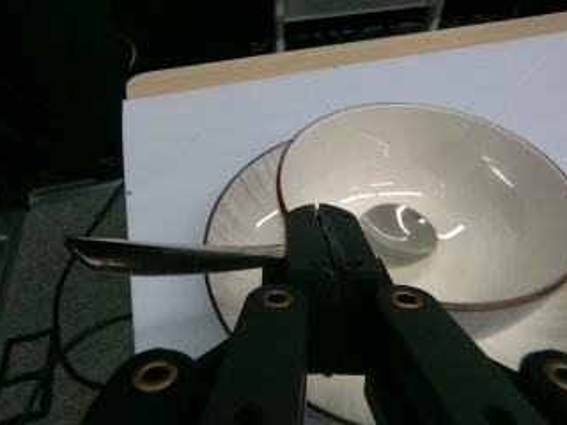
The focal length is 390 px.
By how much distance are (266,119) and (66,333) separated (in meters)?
0.85

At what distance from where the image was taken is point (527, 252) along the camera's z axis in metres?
0.15

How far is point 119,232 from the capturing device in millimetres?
1120

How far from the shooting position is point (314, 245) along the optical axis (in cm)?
9.1

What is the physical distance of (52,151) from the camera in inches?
46.53

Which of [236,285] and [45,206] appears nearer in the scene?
[236,285]

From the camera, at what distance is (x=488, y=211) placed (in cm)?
17.8

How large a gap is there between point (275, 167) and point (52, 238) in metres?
1.11

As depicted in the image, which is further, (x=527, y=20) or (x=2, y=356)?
(x=2, y=356)

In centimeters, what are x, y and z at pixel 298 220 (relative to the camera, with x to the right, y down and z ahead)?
(0.4, 0.2, 11.0)

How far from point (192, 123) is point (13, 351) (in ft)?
2.89

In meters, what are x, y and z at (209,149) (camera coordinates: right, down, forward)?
(-0.056, -0.048, 0.294)

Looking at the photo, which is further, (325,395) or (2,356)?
(2,356)

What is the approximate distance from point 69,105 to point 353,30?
1.48m

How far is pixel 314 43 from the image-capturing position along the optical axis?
1.91 metres

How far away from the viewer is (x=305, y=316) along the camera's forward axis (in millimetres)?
68

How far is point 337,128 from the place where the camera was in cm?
18.5

